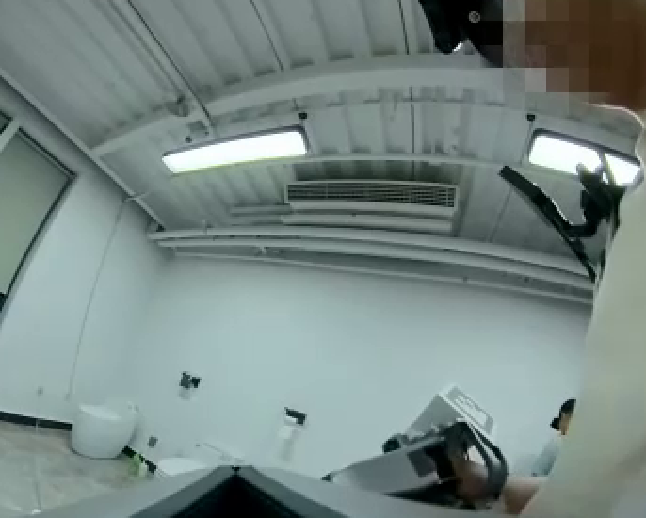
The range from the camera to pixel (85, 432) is 159.3 centimetres.
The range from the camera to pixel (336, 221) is 250.9 centimetres.
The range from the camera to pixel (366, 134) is 207.9 centimetres.
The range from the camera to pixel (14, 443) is 101.5 centimetres.
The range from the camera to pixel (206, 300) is 291.4 centimetres.
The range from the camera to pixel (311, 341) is 248.8 centimetres.
